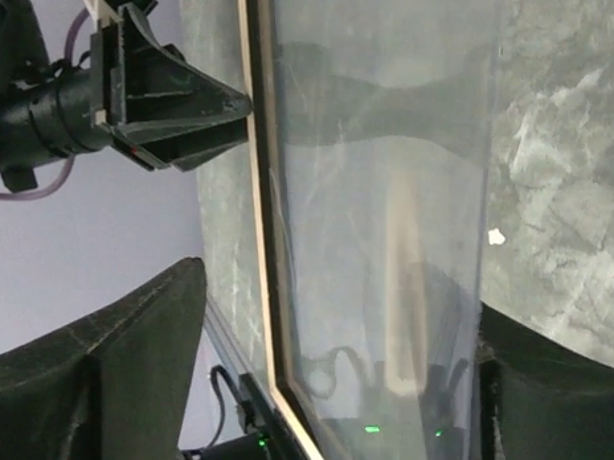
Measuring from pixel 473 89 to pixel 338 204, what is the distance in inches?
5.13

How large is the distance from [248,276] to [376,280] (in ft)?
0.853

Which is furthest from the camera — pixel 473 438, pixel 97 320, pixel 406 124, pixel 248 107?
pixel 248 107

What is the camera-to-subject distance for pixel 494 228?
197 millimetres

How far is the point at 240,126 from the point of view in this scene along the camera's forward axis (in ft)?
1.277

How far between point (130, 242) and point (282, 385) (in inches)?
13.31

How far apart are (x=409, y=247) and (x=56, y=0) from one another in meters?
0.507

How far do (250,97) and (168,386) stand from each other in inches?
11.17

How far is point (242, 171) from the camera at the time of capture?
19.09 inches

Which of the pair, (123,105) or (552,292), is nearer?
(552,292)

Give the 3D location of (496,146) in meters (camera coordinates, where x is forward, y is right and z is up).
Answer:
(0.189, 0.064, 0.028)

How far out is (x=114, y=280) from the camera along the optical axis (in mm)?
702

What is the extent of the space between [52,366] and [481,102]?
159mm

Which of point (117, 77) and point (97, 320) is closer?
point (97, 320)

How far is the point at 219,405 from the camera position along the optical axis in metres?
0.704

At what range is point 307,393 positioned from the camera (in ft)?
1.357

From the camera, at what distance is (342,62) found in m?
0.281

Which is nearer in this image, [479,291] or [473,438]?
[473,438]

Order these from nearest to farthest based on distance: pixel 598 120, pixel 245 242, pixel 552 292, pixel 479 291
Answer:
pixel 598 120 < pixel 552 292 < pixel 479 291 < pixel 245 242

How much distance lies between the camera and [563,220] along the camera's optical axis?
0.551ft

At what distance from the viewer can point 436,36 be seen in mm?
208

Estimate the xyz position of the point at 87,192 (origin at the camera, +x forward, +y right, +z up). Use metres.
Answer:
(0.654, -0.246, 0.043)

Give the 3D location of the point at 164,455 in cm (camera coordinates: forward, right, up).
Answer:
(11.6, -2.8, -4.4)
